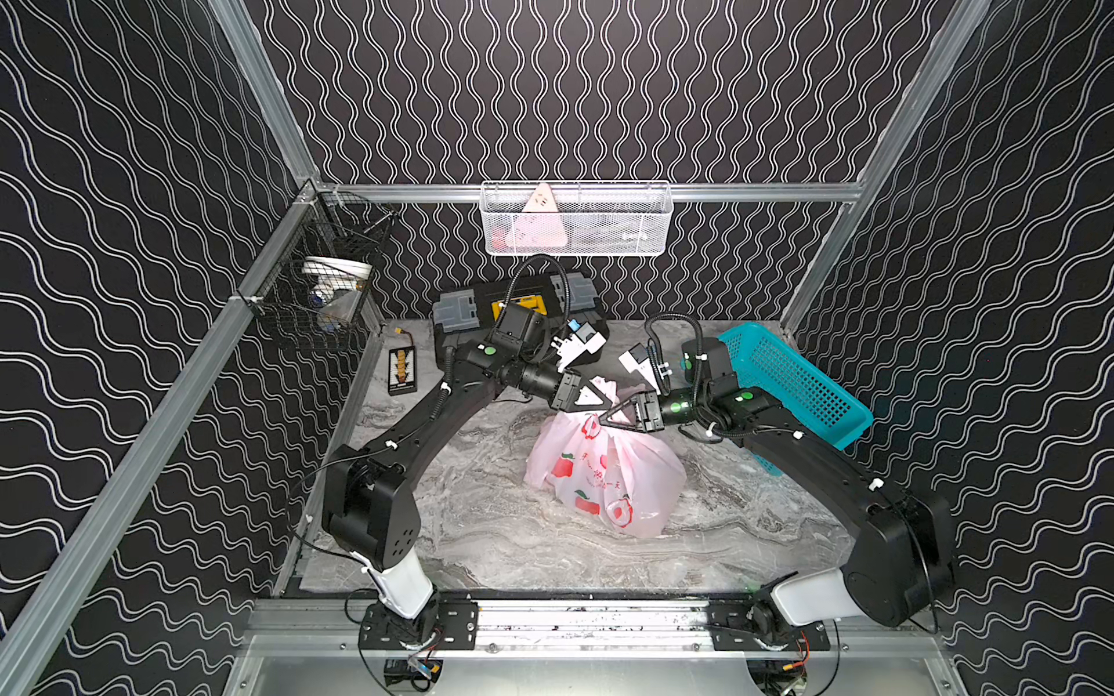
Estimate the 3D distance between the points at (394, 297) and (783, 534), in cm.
110.7
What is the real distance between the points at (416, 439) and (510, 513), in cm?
46.0
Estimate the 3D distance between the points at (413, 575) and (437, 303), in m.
0.614
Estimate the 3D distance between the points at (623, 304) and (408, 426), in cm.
84.4
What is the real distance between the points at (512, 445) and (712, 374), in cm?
51.1
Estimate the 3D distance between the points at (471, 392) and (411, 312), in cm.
78.7
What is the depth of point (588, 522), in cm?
87.4
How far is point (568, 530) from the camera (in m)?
0.871
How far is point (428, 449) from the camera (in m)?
0.505
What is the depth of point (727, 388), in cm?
65.4
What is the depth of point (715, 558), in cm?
83.4
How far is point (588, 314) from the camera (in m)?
1.004
